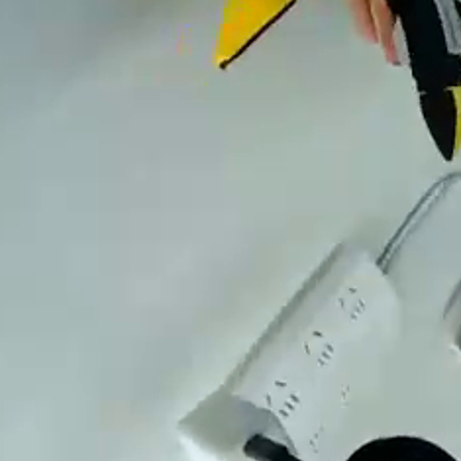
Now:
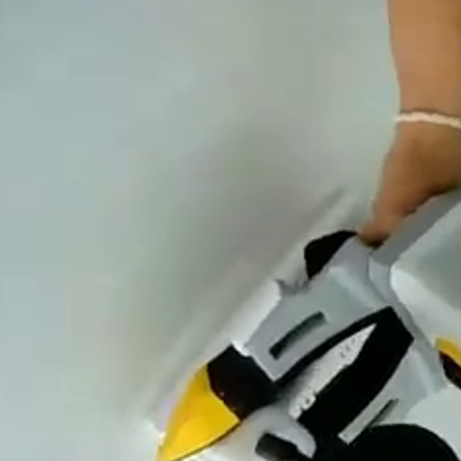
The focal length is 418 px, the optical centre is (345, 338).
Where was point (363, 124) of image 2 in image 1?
[355, 189]
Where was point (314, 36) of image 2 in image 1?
[310, 113]
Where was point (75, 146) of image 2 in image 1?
[116, 223]
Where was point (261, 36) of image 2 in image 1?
[265, 117]
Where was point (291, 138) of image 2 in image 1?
[293, 208]
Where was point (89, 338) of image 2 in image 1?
[132, 385]
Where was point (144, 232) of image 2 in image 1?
[175, 296]
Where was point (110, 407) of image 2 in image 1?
[150, 442]
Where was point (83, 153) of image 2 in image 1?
[123, 230]
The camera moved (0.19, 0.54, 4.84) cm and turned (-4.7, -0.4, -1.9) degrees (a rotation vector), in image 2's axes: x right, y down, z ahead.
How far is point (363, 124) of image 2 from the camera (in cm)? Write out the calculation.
In image 1: (355, 189)
Lens distortion: too large to triangulate
Depth by eye ≈ 28.9 cm
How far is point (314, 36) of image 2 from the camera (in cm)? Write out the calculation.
In image 1: (310, 113)
Lens distortion: too large to triangulate
Depth by eye ≈ 23.2 cm
